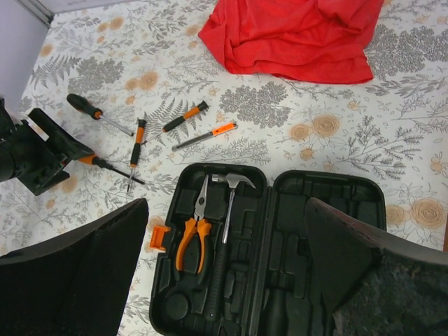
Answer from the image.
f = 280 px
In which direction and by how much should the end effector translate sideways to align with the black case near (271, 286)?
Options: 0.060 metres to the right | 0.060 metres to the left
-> 0.060 metres to the right
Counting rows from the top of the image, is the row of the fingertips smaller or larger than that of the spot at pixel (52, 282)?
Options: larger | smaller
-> smaller
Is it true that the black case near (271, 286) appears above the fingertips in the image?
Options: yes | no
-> no
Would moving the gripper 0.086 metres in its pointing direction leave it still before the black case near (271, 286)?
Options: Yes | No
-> No
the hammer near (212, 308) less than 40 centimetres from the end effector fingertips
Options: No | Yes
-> Yes
